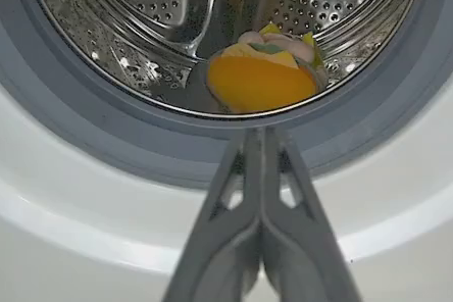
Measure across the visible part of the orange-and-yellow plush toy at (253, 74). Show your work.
Real span ≈ 14.4 cm
Edge pixels: (210, 90), (319, 50)
Span in the image = √((319 − 210)² + (90 − 50)²) = 116 px
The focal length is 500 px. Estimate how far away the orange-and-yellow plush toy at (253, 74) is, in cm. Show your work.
Distance = focal length × real span ÷ span in the image = 500 × 14.4 ÷ 116 = 62.1 cm
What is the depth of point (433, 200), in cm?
39.2
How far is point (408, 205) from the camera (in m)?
0.399
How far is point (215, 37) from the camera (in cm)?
67.3
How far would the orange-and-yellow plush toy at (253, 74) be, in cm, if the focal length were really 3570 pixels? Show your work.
Distance = focal length × real span ÷ span in the image = 3570 × 14.4 ÷ 116 = 443.2 cm
